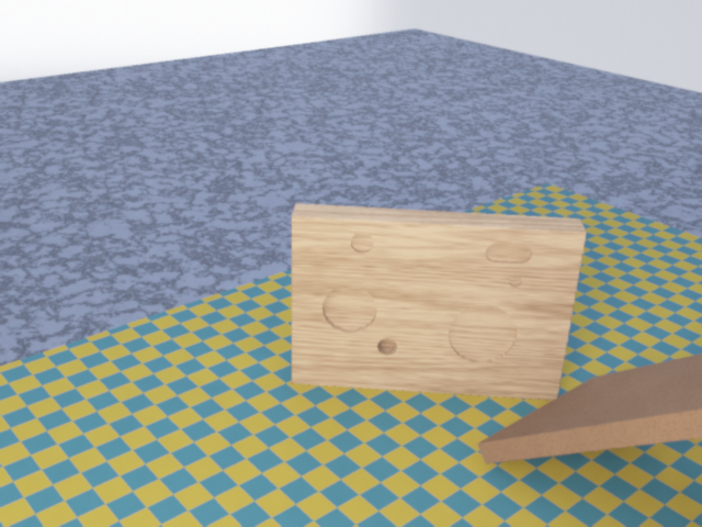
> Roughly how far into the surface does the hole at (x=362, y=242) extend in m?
0.003 m
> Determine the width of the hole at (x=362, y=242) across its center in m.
0.016 m
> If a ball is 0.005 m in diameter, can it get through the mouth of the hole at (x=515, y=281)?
yep
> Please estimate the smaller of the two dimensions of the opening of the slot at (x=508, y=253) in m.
0.015 m
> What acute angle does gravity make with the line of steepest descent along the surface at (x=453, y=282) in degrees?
0 deg
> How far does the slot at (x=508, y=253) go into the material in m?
0.004 m
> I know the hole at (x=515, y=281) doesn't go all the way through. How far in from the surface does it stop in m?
0.003 m
